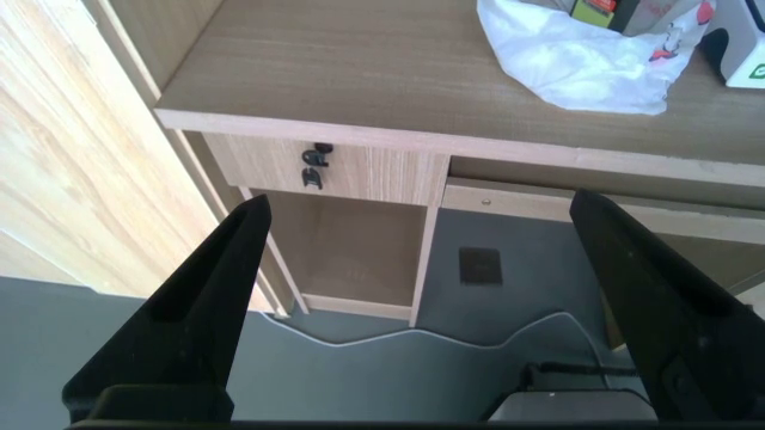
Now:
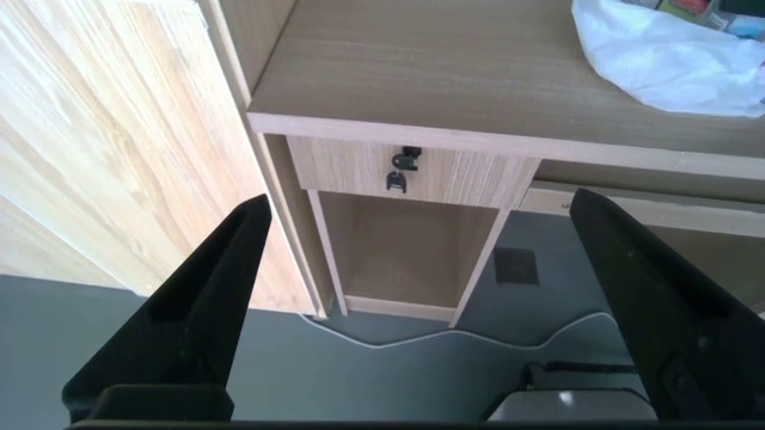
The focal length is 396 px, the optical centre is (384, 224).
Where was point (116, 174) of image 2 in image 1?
[46, 170]
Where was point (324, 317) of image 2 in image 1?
[285, 315]
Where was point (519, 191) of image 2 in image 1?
[437, 188]
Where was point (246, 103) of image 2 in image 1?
[156, 99]
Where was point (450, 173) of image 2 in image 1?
[366, 170]
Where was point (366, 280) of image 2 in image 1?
[324, 279]
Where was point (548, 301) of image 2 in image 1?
[508, 301]
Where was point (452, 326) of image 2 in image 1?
[412, 325]
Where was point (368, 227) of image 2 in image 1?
[328, 226]
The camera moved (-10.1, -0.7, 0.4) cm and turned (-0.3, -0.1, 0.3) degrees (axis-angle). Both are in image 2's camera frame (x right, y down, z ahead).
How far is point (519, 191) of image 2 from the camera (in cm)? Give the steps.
In image 1: (437, 188)
Lens distortion: small
Without the rotation = (437, 188) rotated by (0.3, 0.1, -0.3) degrees = (438, 186)
Parallax in x = 438 - 519 = -81 px
Pixels from centre = 438 - 384 = 54 px
Depth = (focal length * move right - pixels from centre * move ahead) / parallax = (396 * (-10.1) - 54 * 0.4) / (-81) = (-3999.6 - 21.6) / (-81) = -4021.2 / (-81) = 49.6 cm
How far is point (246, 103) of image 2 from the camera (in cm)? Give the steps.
In image 1: (156, 99)
Lens distortion: small
Without the rotation = (156, 99) rotated by (0.3, 0.1, -0.3) degrees = (156, 98)
Parallax in x = 156 - 246 = -90 px
Pixels from centre = 156 - 384 = -228 px
Depth = (focal length * move right - pixels from centre * move ahead) / parallax = (396 * (-10.1) - (-228) * 0.4) / (-90) = (-3999.6 - (-91.2)) / (-90) = -3908.4 / (-90) = 43.4 cm
